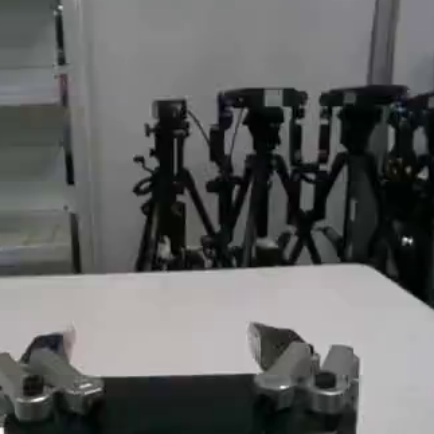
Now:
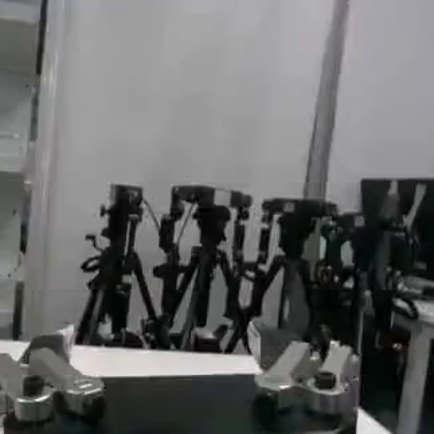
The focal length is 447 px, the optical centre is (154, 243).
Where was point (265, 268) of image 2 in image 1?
[327, 167]
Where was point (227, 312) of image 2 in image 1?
[289, 218]
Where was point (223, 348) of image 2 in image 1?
[287, 257]
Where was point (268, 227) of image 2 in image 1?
[327, 123]
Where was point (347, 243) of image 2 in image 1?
[419, 130]
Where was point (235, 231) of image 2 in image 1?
[291, 133]
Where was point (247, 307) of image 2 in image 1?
[310, 211]
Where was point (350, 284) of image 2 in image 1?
[424, 175]
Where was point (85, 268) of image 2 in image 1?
[137, 191]
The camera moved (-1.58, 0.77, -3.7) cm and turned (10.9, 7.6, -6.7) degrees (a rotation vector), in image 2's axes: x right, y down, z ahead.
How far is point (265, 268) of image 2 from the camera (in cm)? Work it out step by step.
In image 1: (327, 167)
Lens distortion: small
With the camera's turn undone = (327, 167) rotated by (-10.9, -7.6, 6.7) degrees = (263, 270)
Parallax in x = 263 - 265 = -2 px, too small to triangulate
Depth by eye ≈ 149.2 cm
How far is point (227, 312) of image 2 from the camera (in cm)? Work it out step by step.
In image 1: (289, 218)
Lens distortion: small
With the camera's turn undone = (289, 218) rotated by (-10.9, -7.6, 6.7) degrees = (224, 315)
Parallax in x = 224 - 227 = -3 px, too small to triangulate
Depth by eye ≈ 141.2 cm
